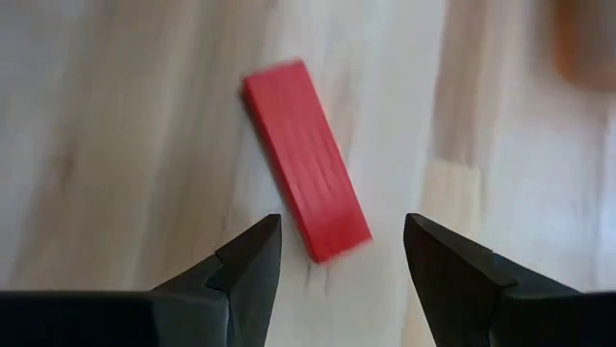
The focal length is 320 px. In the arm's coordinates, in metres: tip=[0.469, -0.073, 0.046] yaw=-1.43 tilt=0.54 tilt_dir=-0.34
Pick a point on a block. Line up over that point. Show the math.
Block: at (305, 158)
Going straight down, the gripper lands at: (316, 224)
Offset right in the picture ≈ -0.005 m
Offset up in the picture ≈ 0.029 m
Picture right, in the arm's axes = (cos(yaw), sin(yaw)) = (cos(-1.43), sin(-1.43)) = (0.140, -0.990)
Picture up, in the arm's axes = (-sin(yaw), cos(yaw)) = (0.990, 0.140)
Move = offset right · picture right + offset up · picture up = -0.005 · (0.140, -0.990) + 0.029 · (0.990, 0.140) = (0.028, 0.009) m
Goal = tip + move = (0.469, -0.073) + (0.028, 0.009) = (0.497, -0.064) m
Distance to move = √(0.028² + 0.009²) = 0.029 m
Lined up before the move (within 0.02 m)? 0.029 ≥ 0.02, so no
